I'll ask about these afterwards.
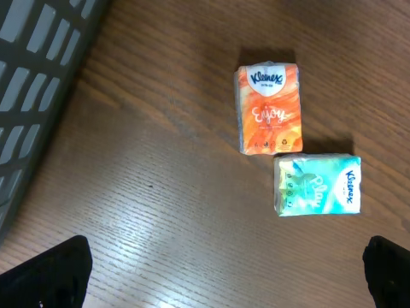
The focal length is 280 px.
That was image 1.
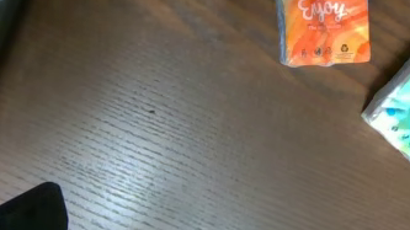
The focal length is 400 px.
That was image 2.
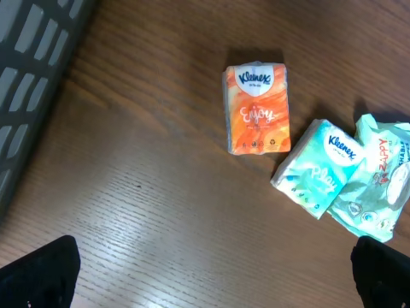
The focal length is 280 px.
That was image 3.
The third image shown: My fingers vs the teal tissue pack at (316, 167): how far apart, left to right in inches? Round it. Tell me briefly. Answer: 4 inches right, approximately.
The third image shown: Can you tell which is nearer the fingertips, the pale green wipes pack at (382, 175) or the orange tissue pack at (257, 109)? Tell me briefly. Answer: The closer one is the orange tissue pack.
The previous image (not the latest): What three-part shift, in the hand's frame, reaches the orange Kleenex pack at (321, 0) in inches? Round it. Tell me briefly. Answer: Move the gripper 1 inch right, 0 inches up and 6 inches forward.
